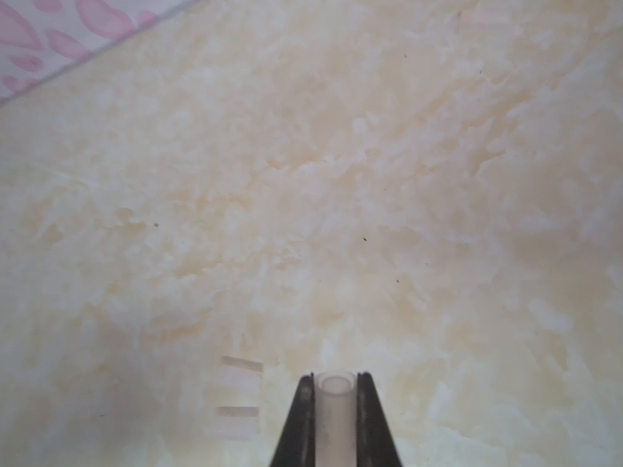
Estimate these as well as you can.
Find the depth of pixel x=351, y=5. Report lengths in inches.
10.7
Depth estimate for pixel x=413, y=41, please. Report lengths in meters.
0.241
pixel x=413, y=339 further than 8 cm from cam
Yes
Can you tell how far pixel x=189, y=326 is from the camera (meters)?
0.268
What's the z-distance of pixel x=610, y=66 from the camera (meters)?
0.184
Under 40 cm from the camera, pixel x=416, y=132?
Yes
